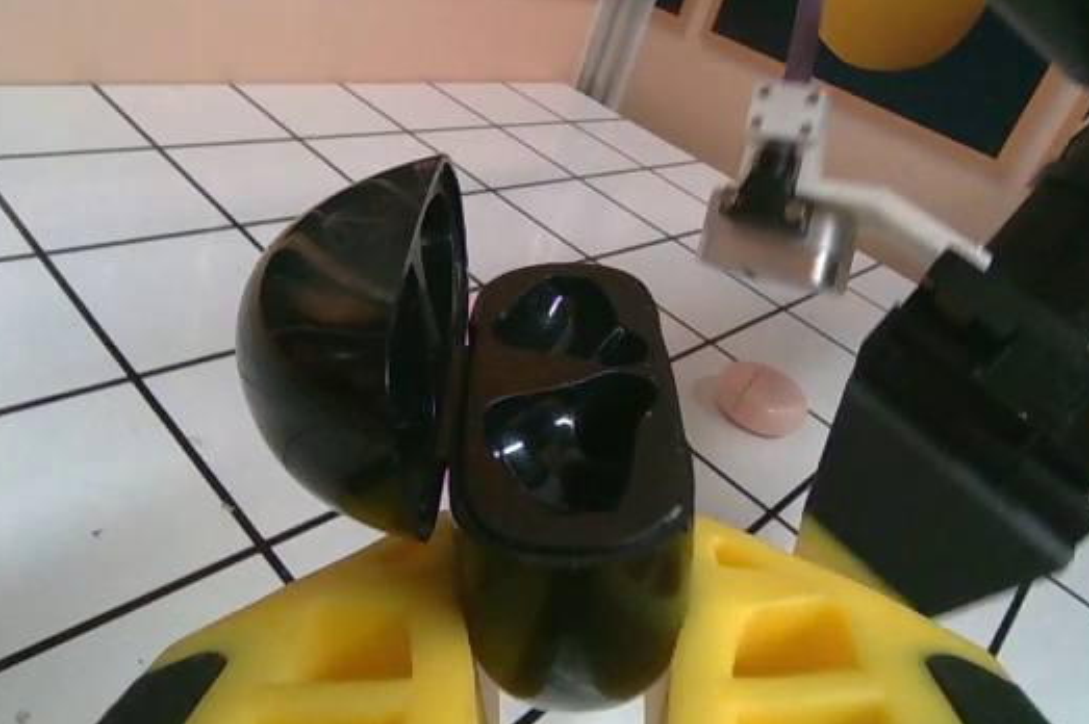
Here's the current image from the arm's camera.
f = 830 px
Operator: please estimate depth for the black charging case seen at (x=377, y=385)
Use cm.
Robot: 6.1
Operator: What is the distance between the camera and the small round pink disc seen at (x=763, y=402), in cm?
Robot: 42.2
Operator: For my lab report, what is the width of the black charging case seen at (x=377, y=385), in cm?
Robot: 4.7
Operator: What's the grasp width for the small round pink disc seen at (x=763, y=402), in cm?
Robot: 4.7
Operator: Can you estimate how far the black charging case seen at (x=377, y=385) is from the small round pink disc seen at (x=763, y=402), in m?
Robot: 0.387
